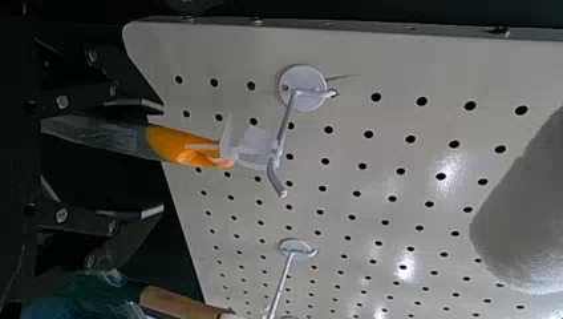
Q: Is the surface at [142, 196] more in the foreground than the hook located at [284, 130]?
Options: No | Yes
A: No
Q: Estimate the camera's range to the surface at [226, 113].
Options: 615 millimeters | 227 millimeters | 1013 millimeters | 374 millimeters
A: 227 millimeters
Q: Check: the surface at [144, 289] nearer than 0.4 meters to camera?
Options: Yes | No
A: Yes
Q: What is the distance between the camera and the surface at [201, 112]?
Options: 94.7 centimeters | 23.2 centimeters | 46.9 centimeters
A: 23.2 centimeters
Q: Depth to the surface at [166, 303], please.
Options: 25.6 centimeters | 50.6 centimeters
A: 25.6 centimeters
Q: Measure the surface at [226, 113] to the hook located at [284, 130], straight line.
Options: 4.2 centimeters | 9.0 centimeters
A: 9.0 centimeters
